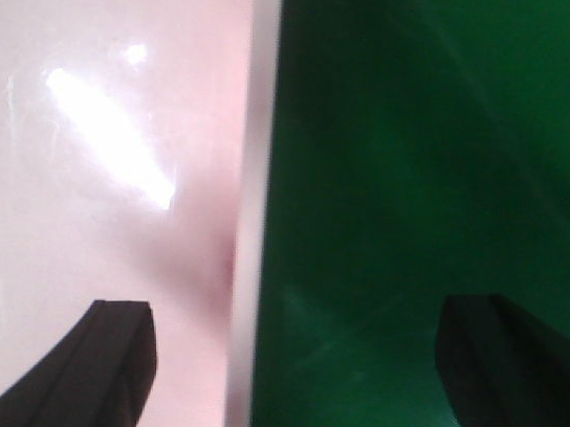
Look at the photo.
The depth of point (93,374) is 9.6 centimetres.
Point (195,346) has a depth from the camera of 19.7 centimetres.
Measured point to point, point (195,346) and point (93,374) are 10.4 centimetres apart.
A string stretched from point (350,6) to point (118,41) would measure 8.4 centimetres.
In this image, the depth of point (350,6) is roughly 18.6 centimetres.
The depth at point (280,48) is 18.0 centimetres.
The photo places point (118,41) at a depth of 18.5 centimetres.
